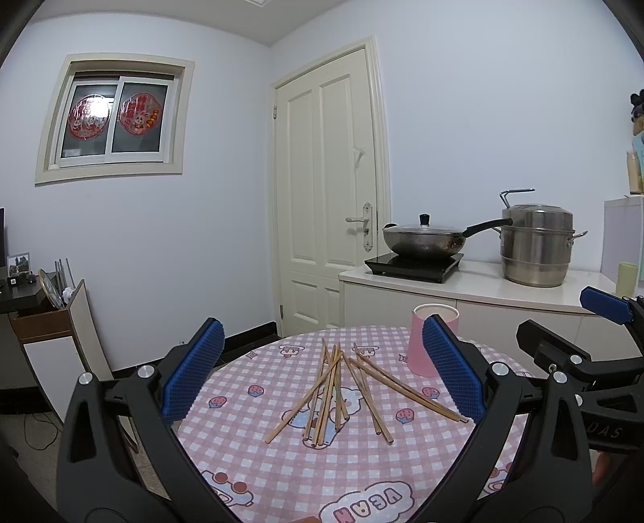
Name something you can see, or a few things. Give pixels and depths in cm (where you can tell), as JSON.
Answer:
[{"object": "closed door", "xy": [331, 200], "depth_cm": 145.4}, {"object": "pink checked cloth", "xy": [257, 454], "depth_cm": 21.1}, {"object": "side cabinet", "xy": [52, 334]}]

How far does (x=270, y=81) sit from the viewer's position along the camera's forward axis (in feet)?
5.543

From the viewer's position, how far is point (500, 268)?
793 millimetres

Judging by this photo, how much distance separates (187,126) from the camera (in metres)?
1.316

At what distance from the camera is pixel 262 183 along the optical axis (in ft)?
5.855

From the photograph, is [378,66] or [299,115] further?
[299,115]

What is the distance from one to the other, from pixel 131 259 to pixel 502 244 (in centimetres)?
178.0

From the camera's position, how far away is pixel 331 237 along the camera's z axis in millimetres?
1483

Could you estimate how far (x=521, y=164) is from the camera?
2.485 feet

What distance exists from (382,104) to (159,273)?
1612 mm

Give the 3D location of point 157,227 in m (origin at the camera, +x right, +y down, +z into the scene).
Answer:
(-1.003, -0.122, 1.262)

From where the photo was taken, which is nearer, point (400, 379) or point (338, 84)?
point (400, 379)

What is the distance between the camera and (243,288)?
5.692ft

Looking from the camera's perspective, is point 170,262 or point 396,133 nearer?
point 396,133

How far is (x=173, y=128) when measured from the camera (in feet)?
4.174

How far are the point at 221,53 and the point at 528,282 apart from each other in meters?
2.282

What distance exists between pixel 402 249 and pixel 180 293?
1346mm

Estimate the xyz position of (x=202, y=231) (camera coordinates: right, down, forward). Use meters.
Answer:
(-0.789, -0.106, 1.486)
